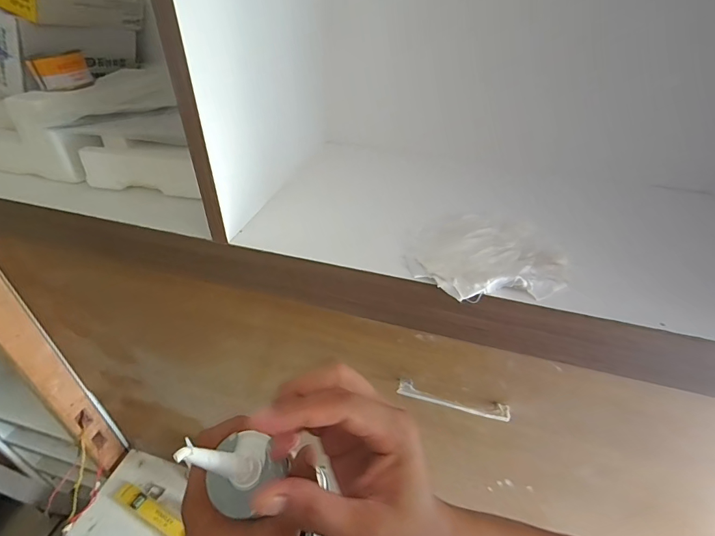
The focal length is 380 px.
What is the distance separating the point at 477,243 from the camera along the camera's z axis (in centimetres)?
47.4

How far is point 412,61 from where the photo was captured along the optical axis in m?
0.645

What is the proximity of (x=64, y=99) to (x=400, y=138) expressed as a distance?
0.528m

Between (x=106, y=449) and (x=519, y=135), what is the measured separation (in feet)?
4.998

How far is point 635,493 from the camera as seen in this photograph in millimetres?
708

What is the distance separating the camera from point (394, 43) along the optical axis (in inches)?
25.43

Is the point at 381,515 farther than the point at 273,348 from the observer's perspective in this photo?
No

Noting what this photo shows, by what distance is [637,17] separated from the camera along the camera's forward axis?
0.334 m

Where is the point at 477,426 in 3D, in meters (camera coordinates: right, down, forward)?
(0.228, 0.300, 0.724)

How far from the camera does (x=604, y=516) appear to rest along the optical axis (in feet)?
2.479

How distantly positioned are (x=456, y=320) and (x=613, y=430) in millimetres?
412

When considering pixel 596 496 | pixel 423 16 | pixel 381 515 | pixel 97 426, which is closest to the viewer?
pixel 381 515

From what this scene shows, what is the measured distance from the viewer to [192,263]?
52.8 centimetres

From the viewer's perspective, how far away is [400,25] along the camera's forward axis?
625 mm

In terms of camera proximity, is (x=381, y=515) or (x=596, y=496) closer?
(x=381, y=515)

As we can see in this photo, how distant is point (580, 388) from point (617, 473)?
26.1cm

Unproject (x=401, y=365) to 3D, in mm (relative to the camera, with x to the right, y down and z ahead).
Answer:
(77, 171, 667)

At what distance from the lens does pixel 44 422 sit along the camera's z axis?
1421 mm

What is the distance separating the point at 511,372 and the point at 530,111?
393 millimetres

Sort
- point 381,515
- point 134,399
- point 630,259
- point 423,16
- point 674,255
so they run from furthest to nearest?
point 134,399
point 423,16
point 630,259
point 674,255
point 381,515

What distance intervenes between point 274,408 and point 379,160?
644mm

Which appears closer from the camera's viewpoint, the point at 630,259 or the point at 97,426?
the point at 630,259

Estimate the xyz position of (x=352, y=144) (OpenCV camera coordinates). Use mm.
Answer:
(-9, -246, 764)
